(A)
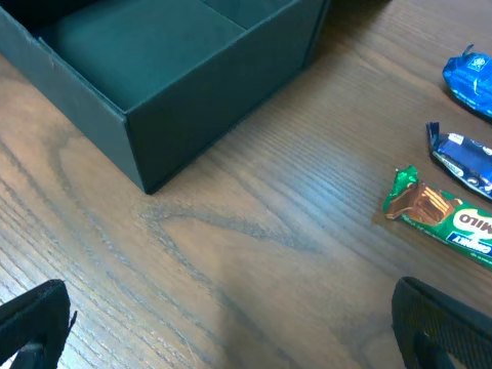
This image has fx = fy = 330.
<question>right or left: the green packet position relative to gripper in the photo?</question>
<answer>right</answer>
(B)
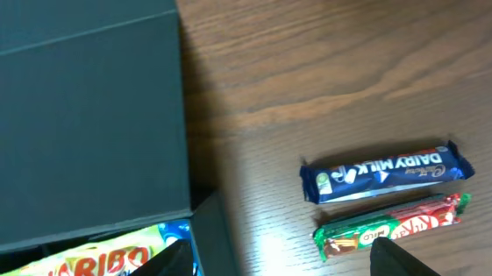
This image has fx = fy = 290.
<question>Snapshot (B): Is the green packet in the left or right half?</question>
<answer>right</answer>
